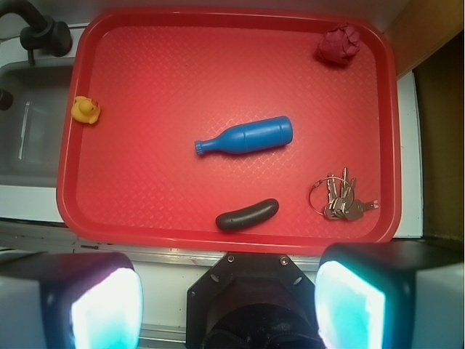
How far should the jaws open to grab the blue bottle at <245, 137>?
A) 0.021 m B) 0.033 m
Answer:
B)
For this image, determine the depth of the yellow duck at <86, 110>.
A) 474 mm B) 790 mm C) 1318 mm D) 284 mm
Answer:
D)
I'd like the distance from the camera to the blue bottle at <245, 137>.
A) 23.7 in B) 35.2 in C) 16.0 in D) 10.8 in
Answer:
D)
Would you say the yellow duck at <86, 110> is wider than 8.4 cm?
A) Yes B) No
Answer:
B)
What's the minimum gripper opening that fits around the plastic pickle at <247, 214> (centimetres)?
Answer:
2.1 cm
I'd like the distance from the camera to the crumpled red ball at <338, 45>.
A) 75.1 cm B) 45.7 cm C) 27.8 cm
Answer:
C)
